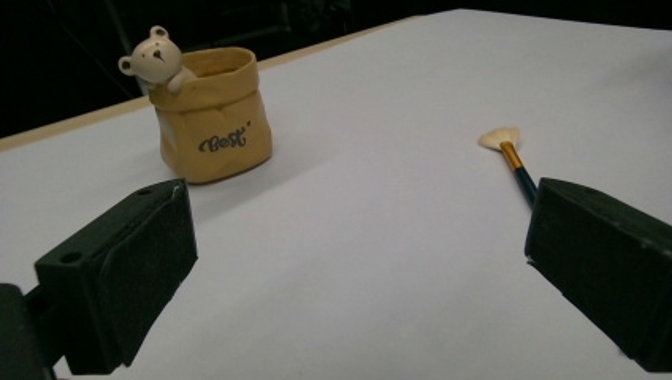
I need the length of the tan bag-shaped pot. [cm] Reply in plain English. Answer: around 10.2 centimeters
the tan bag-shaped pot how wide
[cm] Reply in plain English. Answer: 6.9 centimeters wide.
